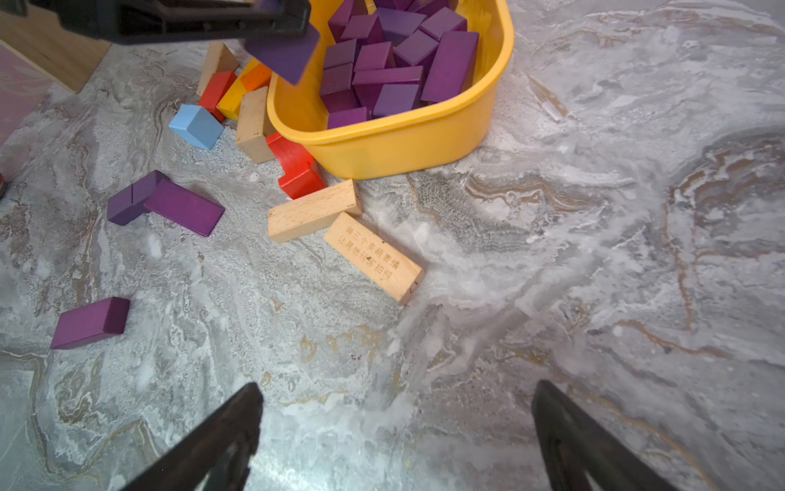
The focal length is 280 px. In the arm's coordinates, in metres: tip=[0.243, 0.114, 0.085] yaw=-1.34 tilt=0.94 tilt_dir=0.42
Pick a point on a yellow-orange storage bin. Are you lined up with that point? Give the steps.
Yellow-orange storage bin: at (403, 145)
Where the gripper would land if lowered straight down: (425, 393)
Error right in the picture ≈ -0.002 m
Error up in the picture ≈ 0.135 m
Picture right, in the arm's axes = (cos(yaw), sin(yaw)) = (cos(-1.34), sin(-1.34)) = (0.229, -0.973)
Picture up, in the arm's axes = (-sin(yaw), cos(yaw)) = (0.973, 0.229)
Move = error right · picture right + error up · picture up = -0.002 · (0.229, -0.973) + 0.135 · (0.973, 0.229) = (0.131, 0.033) m
New position = tip + move = (0.243, 0.114) + (0.131, 0.033) = (0.374, 0.147) m
Distance to move = √(0.131² + 0.033²) = 0.135 m
Lined up (within 0.02 m)? 0.135 ≥ 0.02, so no
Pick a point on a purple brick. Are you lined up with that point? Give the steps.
Purple brick: at (281, 55)
Where the gripper would land if lowered straight down: (425, 393)
Error right in the picture ≈ -0.052 m
Error up in the picture ≈ 0.146 m
Picture right, in the arm's axes = (cos(yaw), sin(yaw)) = (cos(-1.34), sin(-1.34)) = (0.229, -0.973)
Picture up, in the arm's axes = (-sin(yaw), cos(yaw)) = (0.973, 0.229)
Move = error right · picture right + error up · picture up = -0.052 · (0.229, -0.973) + 0.146 · (0.973, 0.229) = (0.130, 0.084) m
New position = tip + move = (0.243, 0.114) + (0.130, 0.084) = (0.373, 0.198) m
Distance to move = √(0.130² + 0.084²) = 0.155 m
Lined up (within 0.02 m)? 0.155 ≥ 0.02, so no
